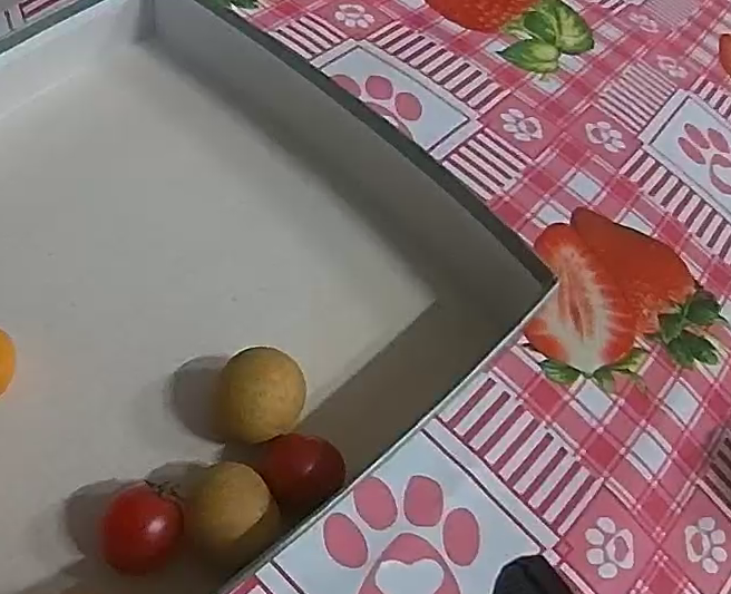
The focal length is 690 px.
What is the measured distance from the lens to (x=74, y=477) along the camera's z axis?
182 millimetres

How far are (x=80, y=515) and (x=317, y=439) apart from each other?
0.07m

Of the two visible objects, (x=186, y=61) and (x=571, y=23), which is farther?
(x=571, y=23)

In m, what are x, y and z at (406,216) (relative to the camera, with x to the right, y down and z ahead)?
(0.015, -0.028, 0.236)

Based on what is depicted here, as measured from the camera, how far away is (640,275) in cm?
25.6

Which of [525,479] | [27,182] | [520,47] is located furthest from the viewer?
[520,47]

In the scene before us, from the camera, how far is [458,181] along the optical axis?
21.7 cm

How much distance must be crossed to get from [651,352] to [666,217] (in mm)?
69

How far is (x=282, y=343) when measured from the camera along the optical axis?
0.705ft

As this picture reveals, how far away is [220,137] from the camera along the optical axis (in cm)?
25.7

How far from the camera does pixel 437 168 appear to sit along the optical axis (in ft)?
0.72

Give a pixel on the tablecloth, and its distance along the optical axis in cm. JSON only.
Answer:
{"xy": [644, 188], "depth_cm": 28.2}

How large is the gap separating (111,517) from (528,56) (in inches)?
10.95

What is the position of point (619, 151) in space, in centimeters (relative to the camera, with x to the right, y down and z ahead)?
(11.7, -6.6, 29.2)

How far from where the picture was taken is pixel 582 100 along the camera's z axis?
30.6 centimetres

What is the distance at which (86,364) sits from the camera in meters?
0.20

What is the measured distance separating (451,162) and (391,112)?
0.04 m

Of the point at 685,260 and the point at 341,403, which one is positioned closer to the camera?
the point at 341,403
